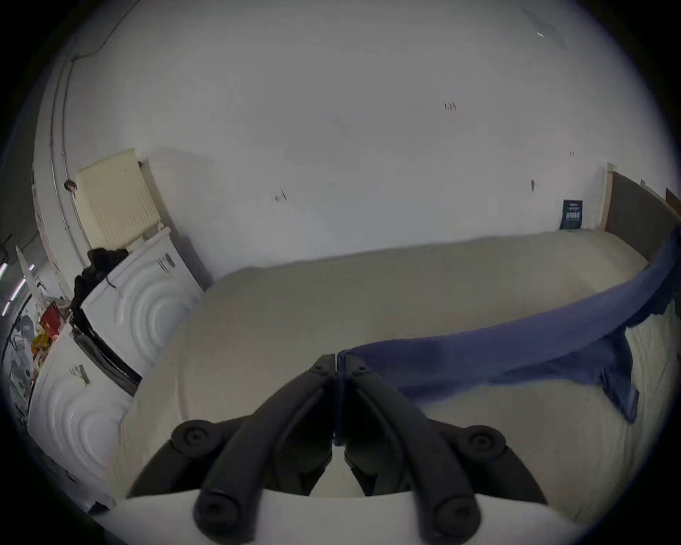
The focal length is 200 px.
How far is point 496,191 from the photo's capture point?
54.0 cm

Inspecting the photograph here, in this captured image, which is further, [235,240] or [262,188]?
[235,240]

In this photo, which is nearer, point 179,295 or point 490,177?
point 490,177

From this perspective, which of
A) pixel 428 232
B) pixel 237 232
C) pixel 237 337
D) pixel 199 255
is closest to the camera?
pixel 237 337

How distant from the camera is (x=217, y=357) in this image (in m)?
0.447

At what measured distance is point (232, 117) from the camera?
0.521m

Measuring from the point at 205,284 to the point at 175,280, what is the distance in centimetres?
32.9

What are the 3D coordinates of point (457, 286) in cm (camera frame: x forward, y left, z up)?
(45.9, -29.6, -3.2)

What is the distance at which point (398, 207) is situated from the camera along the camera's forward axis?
65.3 centimetres

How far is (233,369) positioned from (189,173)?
0.843m

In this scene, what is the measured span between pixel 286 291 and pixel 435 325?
0.459 meters

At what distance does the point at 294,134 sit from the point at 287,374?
0.695m

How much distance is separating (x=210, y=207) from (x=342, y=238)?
24.31 inches

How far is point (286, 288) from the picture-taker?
65.3 cm

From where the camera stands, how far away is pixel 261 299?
635mm

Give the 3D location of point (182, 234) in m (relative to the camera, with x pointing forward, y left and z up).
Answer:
(0.874, 0.872, 0.218)

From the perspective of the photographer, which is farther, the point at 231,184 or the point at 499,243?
the point at 231,184

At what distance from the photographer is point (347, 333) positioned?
1.421 ft

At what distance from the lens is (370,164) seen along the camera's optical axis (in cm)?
58.5

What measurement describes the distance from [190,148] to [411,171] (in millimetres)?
900

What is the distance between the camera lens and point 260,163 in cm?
62.5

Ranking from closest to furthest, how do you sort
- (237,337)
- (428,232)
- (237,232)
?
(237,337) → (428,232) → (237,232)

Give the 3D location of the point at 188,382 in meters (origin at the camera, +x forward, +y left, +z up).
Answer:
(0.385, 0.409, -0.293)
